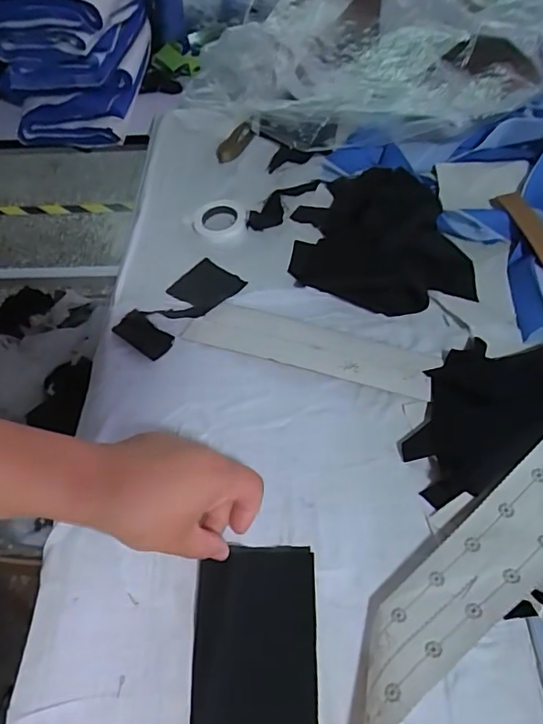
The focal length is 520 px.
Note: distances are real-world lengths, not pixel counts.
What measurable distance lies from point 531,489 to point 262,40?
688 mm

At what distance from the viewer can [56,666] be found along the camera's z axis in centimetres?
34.0

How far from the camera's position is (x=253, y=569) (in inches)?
14.55

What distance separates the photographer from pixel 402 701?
28.8 centimetres

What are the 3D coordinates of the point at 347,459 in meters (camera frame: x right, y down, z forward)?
(0.061, 0.078, 0.413)

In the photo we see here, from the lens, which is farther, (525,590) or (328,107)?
(328,107)

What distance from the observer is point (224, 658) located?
345 millimetres

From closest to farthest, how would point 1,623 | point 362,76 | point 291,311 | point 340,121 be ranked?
point 291,311, point 340,121, point 362,76, point 1,623

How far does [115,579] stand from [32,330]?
0.745 metres

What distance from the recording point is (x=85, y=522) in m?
0.282

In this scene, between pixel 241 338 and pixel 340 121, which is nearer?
pixel 241 338

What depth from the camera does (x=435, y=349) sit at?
1.520ft

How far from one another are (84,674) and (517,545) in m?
0.295

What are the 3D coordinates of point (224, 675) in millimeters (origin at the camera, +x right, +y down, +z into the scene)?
(-31, 207, 340)

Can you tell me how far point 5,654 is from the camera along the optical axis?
1109 millimetres

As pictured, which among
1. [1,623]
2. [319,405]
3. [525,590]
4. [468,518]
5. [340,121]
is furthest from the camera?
[1,623]

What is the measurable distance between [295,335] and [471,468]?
194 millimetres

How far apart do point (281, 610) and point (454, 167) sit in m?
0.489

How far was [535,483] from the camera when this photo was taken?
0.356m

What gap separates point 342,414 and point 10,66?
0.760 m

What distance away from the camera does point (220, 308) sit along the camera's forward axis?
0.501 meters

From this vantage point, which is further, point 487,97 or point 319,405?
point 487,97

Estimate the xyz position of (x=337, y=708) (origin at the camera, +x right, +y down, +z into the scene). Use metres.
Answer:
(0.040, 0.214, 0.318)
